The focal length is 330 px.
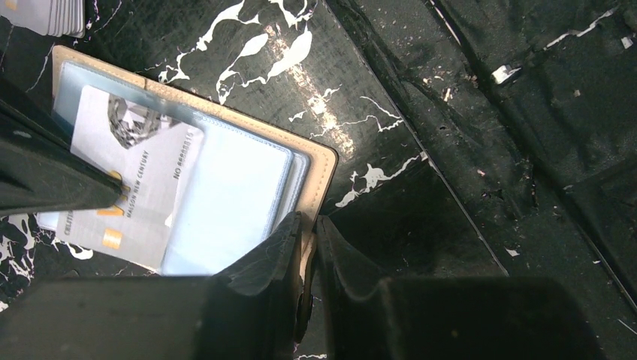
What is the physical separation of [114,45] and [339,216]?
0.145 metres

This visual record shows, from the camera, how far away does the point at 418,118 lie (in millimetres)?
139

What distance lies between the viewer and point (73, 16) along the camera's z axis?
16.5 cm

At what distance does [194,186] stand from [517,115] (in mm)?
144

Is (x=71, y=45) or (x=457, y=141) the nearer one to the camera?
(x=457, y=141)

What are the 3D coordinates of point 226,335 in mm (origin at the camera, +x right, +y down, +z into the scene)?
(-11, 20, 41)

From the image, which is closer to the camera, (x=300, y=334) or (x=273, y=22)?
(x=273, y=22)

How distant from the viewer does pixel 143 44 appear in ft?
0.529

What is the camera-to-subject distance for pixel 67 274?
21.4cm

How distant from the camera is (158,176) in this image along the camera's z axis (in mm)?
157

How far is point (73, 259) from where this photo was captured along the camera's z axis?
210 millimetres

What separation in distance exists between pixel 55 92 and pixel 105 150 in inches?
2.62

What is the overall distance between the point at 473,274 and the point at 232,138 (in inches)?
4.79

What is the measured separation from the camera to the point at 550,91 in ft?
0.391

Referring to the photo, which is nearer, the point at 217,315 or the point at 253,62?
the point at 217,315

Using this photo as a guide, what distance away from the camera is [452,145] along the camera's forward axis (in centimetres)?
14.0

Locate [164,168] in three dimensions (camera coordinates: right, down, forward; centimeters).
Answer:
(-7.2, -0.7, 15.6)

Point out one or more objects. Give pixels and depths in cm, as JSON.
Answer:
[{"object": "cream-beige card holder", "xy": [319, 161], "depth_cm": 14.6}, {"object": "silver-white credit card", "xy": [139, 176], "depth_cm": 15.7}]
